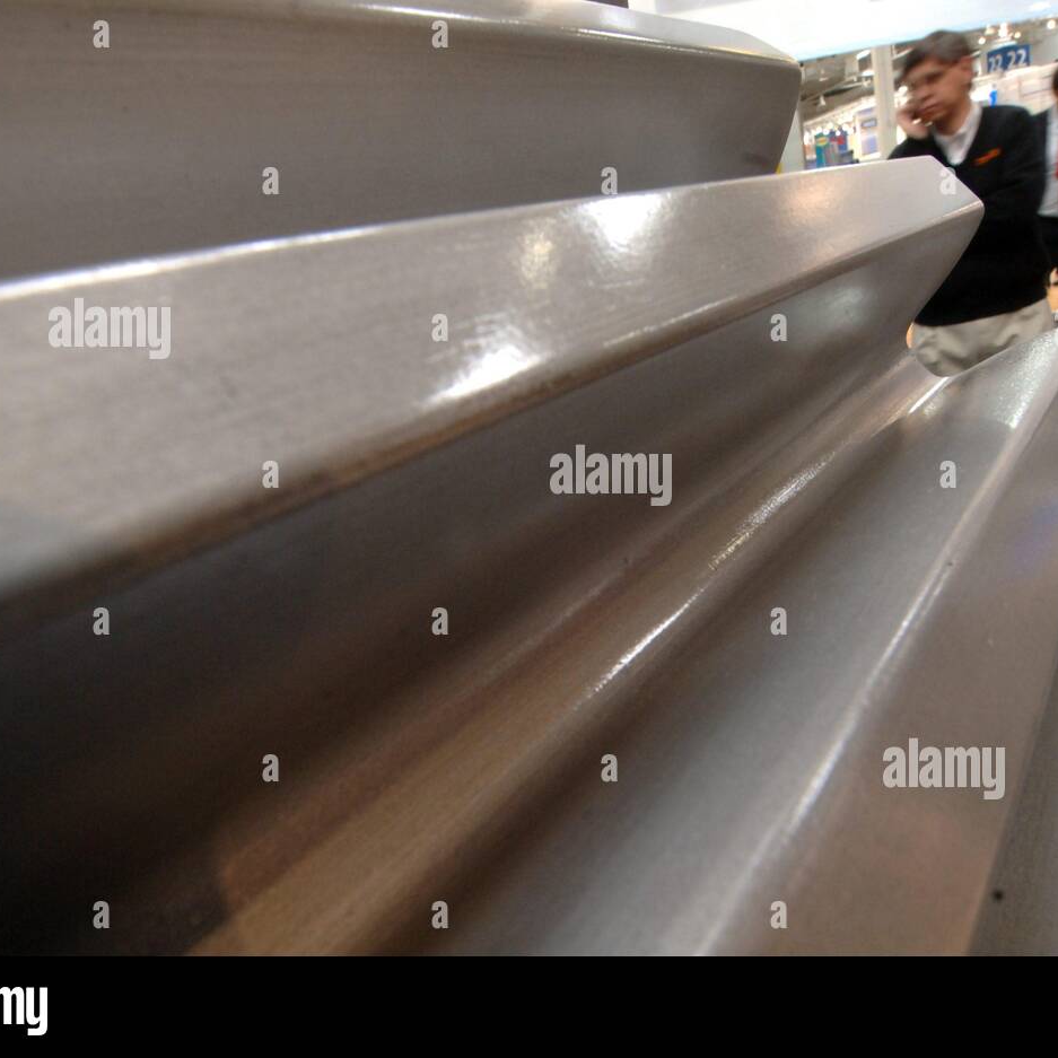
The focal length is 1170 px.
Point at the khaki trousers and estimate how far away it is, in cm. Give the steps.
Position in the image: (978, 338)
Edges: (917, 356), (1052, 316)
Size in the image = √((1052 - 917)² + (356 - 316)²) = 141 px
Real size ≈ 44.2 cm
Depth = focal length × real size / size in the image = 1170 × 44.2 / 141 = 366.8 cm
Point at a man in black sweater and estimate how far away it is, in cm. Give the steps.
Position in the image: (1008, 209)
Edges: (953, 33), (994, 352)
Size in the image = √((994 - 953)² + (352 - 33)²) = 322 px
Real size ≈ 97.9 cm
Depth = focal length × real size / size in the image = 1170 × 97.9 / 322 = 355.7 cm
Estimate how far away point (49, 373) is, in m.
1.013
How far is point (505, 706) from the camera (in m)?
1.252
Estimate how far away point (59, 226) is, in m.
1.238
